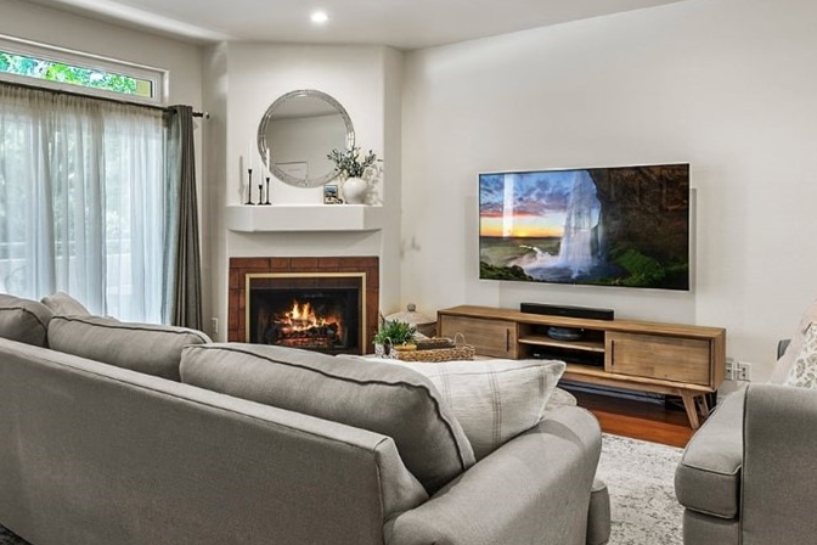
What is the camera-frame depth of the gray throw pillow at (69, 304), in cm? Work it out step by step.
Edge pixels: (41, 300), (97, 315)
Real size parallel to the image plane: about 21.9 cm
Size in pixels = sqrt((97 - 41)^2 + (315 - 300)^2) = 58 px
Focal length: about 660 px
Depth = focal length * real size / size in pixels = 660 * 21.9 / 58 = 249.2 cm
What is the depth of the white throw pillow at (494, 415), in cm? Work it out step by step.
Edge pixels: (413, 370), (563, 363)
Real size parallel to the image plane: about 36.2 cm
Size in pixels = sqrt((563 - 413)^2 + (370 - 363)^2) = 150 px
Depth = focal length * real size / size in pixels = 660 * 36.2 / 150 = 159.3 cm
